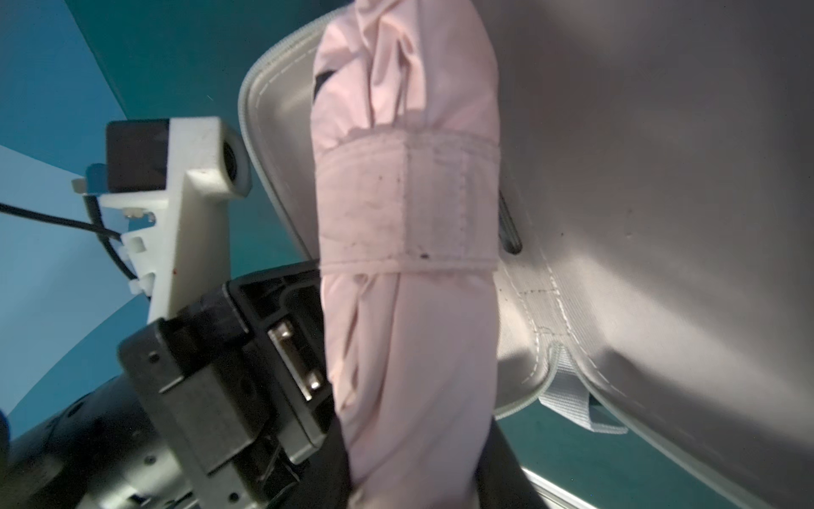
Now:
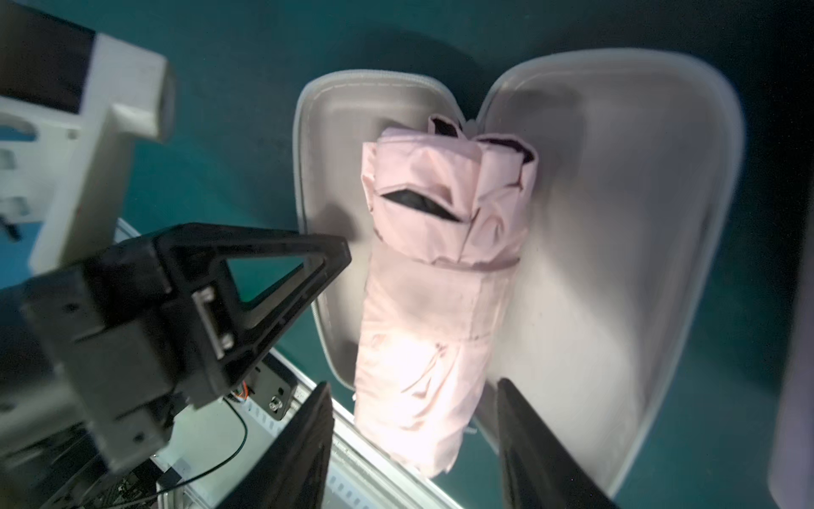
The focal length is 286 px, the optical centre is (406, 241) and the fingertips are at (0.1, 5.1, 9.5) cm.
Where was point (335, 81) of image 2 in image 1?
[265, 77]
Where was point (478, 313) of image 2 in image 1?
[415, 203]
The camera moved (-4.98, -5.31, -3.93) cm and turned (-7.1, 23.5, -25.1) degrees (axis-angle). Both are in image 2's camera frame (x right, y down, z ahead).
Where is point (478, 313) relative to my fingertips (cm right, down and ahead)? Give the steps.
Same point in image 1: (415, 203)
Lens distortion: small
Without the rotation = (415, 203) rotated by (7.1, -23.5, 25.1) degrees = (321, 144)
Disparity in y = 144 - 313 = -169 px
Pixels from centre = 144 - 241 = -97 px
Depth = (focal length * move down - pixels from centre * move ahead) / disparity = (286 * (-5.31) - (-97) * (-3.93)) / (-169) = (-1518.66 - 381.21) / (-169) = -1899.87 / (-169) = 11.2 cm
Right of the camera ~ 2.8 cm
Down from the camera ~ 2.6 cm
From the fingertips = (right, down, depth) - fingertips = (2.8, 2.6, 11.2) - (0.1, 5.1, 9.5) = (2.7, -2.5, 1.7) cm
Between the fingers? no
